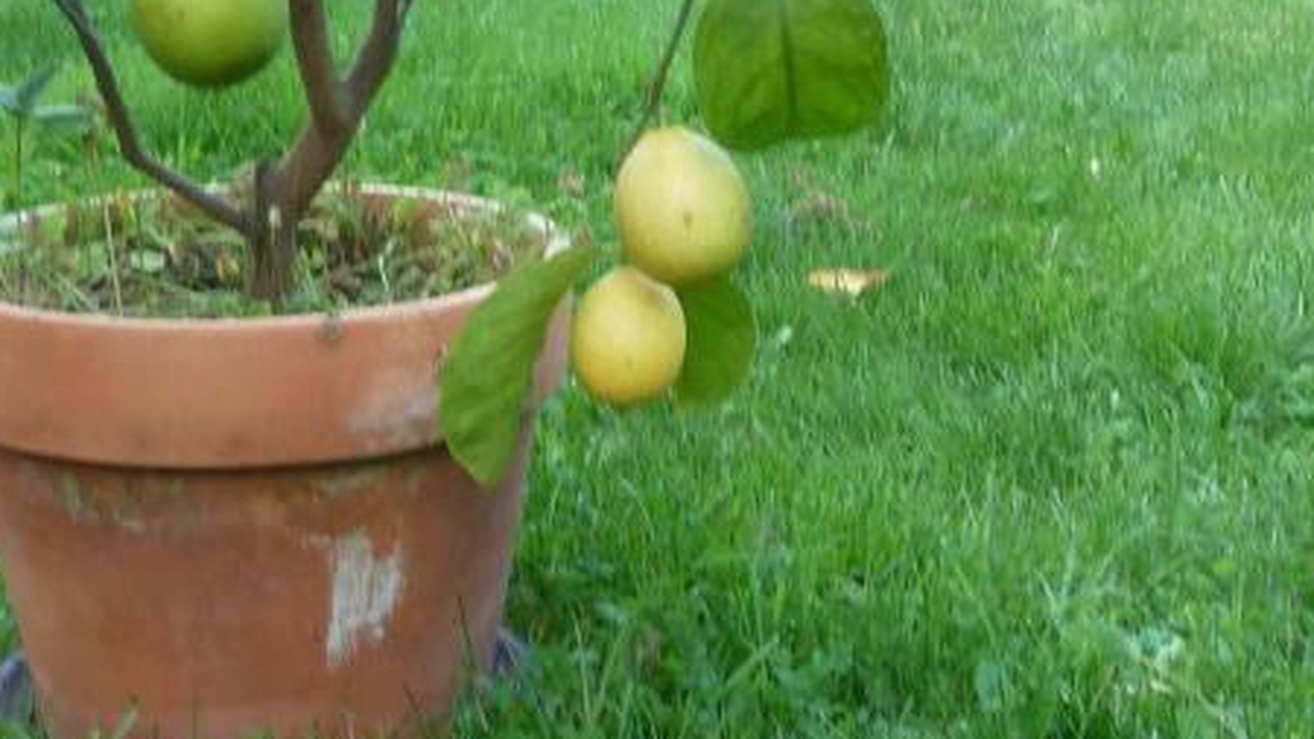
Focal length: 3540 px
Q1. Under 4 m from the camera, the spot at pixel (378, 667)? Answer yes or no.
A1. Yes.

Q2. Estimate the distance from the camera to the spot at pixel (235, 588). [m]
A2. 1.78 m.

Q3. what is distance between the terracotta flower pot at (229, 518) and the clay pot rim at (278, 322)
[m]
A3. 0.11 m.

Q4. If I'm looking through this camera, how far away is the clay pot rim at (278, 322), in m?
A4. 1.72 m.

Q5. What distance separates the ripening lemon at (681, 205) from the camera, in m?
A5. 1.50 m.

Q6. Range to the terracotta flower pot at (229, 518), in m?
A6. 1.77 m.

